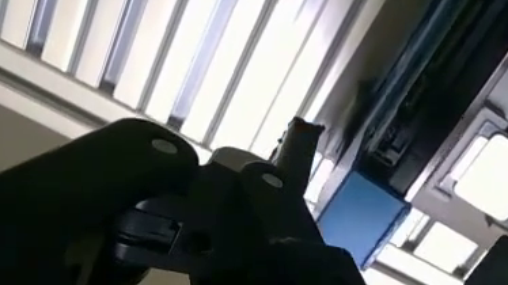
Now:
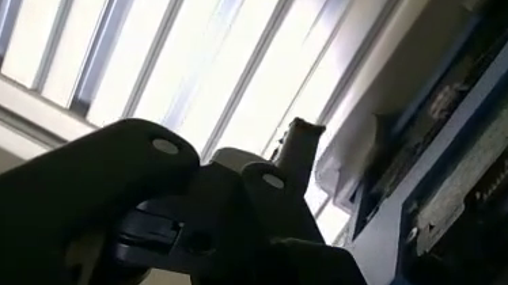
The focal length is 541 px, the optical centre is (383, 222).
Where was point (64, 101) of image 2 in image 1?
[94, 81]
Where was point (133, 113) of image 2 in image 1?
[151, 93]
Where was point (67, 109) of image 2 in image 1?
[96, 88]
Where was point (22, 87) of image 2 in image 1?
[58, 71]
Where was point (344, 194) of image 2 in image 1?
[331, 147]
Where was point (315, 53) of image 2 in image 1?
[304, 31]
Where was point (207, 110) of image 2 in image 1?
[215, 84]
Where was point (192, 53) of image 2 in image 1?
[200, 35]
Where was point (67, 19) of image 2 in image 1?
[95, 11]
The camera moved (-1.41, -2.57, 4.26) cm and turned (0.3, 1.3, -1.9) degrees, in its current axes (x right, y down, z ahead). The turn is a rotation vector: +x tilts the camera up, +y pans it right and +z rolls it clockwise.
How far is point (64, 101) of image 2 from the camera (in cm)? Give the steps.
In image 1: (94, 81)
Lens distortion: small
Corrected for the turn = (94, 81) rotated by (-0.3, -1.3, 1.9) degrees = (83, 72)
Parallax in y = 72 - 101 = -29 px
Pixels from centre = 72 - 222 = -150 px
Depth = (focal length * move down - pixels from centre * move ahead) / parallax = (541 * (-2.57) - (-150) * 4.26) / (-29) = (-1390.37 - (-639)) / (-29) = -751.37 / (-29) = 25.9 cm
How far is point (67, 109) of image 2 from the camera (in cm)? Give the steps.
In image 1: (96, 88)
Lens distortion: small
Corrected for the turn = (96, 88) rotated by (-0.3, -1.3, 1.9) degrees = (85, 80)
Parallax in y = 80 - 109 = -29 px
Pixels from centre = 80 - 222 = -142 px
Depth = (focal length * move down - pixels from centre * move ahead) / parallax = (541 * (-2.57) - (-142) * 4.26) / (-29) = (-1390.37 - (-604.92)) / (-29) = -785.45 / (-29) = 27.1 cm
